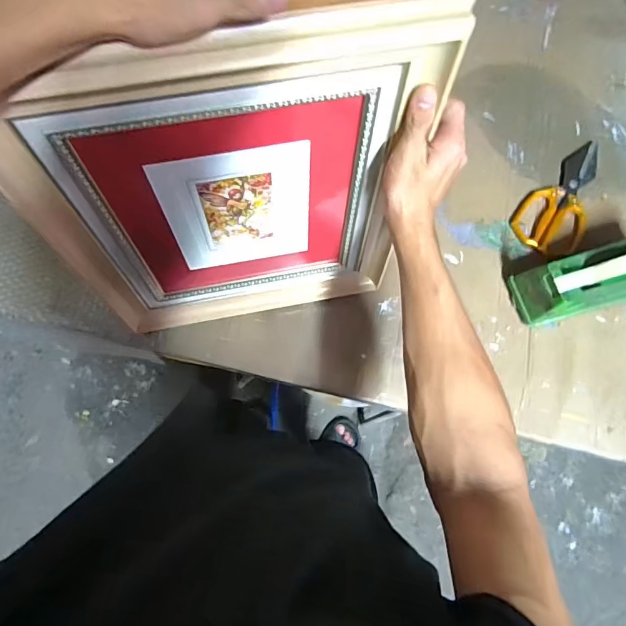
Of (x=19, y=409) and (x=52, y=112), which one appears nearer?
(x=52, y=112)

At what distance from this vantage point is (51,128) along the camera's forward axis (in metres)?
0.30

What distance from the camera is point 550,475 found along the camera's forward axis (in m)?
1.40

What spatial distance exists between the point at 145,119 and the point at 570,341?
2.059 ft

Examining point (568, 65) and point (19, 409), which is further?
point (19, 409)

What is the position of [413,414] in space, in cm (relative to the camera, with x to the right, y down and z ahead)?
(8.5, 8.4, 38.6)

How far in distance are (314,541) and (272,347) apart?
1.106 feet

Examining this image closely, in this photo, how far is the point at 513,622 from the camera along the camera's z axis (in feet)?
0.84

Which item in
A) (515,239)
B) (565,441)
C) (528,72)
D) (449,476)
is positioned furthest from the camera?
(528,72)

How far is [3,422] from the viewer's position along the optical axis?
1.36 m

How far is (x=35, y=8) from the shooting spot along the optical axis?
8.06 inches

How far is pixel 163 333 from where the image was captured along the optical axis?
0.63 meters

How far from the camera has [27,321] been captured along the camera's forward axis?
0.63 m

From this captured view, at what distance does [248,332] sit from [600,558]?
1.33 meters

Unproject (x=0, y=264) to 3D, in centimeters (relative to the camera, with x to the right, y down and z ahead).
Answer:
(-47.6, -7.4, 64.5)

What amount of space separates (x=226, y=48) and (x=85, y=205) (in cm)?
20.0

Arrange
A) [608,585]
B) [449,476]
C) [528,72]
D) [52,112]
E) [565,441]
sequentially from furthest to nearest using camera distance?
[608,585], [528,72], [565,441], [449,476], [52,112]

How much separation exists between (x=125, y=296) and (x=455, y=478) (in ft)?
1.40

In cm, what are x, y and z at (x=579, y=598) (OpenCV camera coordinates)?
(73.2, 78.0, 131.2)

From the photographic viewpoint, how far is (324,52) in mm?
298

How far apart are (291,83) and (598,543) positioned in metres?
1.57

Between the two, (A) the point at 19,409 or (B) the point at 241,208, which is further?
(A) the point at 19,409

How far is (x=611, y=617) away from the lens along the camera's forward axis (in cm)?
131.0
